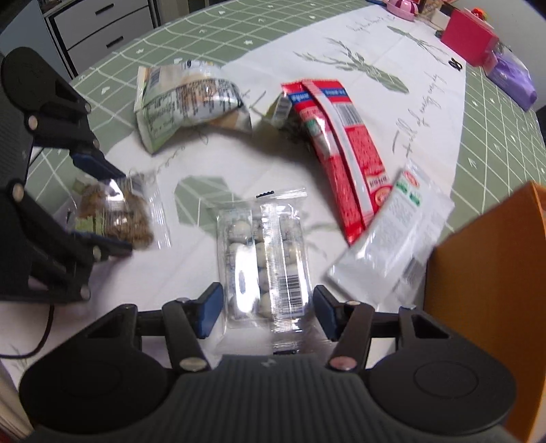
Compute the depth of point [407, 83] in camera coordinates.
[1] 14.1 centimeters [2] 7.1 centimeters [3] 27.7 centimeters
3
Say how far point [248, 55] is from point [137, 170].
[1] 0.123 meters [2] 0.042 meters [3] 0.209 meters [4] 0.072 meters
3
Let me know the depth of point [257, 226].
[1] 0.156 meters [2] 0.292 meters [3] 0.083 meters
1
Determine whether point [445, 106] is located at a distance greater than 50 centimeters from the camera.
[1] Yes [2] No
2
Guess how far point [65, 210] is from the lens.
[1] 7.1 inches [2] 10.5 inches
1
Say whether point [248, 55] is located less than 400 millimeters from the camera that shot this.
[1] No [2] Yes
2
